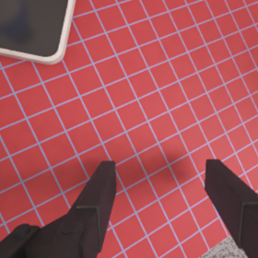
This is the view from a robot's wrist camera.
(1) How far does the camera sit from the point at x=253, y=107?
Options: 2.5 inches | 5.2 inches | 1.2 inches | 10.9 inches
Solution: 5.2 inches
(2) What depth does the camera see the point at x=173, y=122 at?
Options: 0.5 inches | 1.0 inches | 2.3 inches | 5.0 inches
Solution: 5.0 inches
(3) What is the true 3D distance from the point at x=207, y=87 to the point at x=188, y=192?
Options: 2.0 inches | 5.0 inches | 7.9 inches | 3.2 inches
Solution: 3.2 inches
(4) How far does the camera sit from the point at x=207, y=87?
Options: 8.6 inches | 5.1 inches
Solution: 5.1 inches
(5) Is the point at x=44, y=66 in excess of 7 inches from the lens?
Options: No | Yes
Solution: No
(6) Estimate how far from the lens the point at x=11, y=63 is.
Options: 4.6 inches | 9.0 inches | 2.4 inches
Solution: 4.6 inches
(7) Now find how far the point at x=11, y=63 is from the point at x=253, y=107.
Options: 6.9 inches | 10.8 inches | 4.5 inches | 16.7 inches
Solution: 6.9 inches
